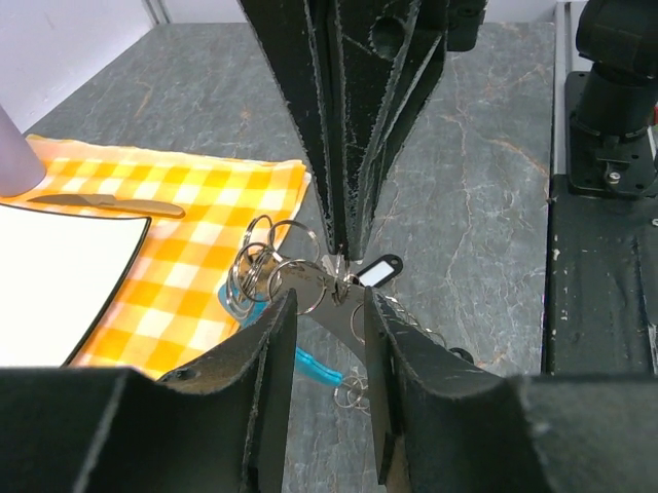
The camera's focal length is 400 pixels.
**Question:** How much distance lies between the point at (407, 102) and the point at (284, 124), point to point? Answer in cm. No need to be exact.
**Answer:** Close to 38 centimetres.

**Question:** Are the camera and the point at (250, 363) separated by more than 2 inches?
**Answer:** Yes

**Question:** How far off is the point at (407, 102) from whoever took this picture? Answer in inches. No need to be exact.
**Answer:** It's 6 inches away.

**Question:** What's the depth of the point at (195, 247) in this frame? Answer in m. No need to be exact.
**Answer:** It's 0.38 metres away.

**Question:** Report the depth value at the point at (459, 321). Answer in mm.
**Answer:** Roughly 306 millimetres from the viewpoint.

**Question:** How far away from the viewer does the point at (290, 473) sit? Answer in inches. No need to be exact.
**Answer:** Looks like 10 inches.

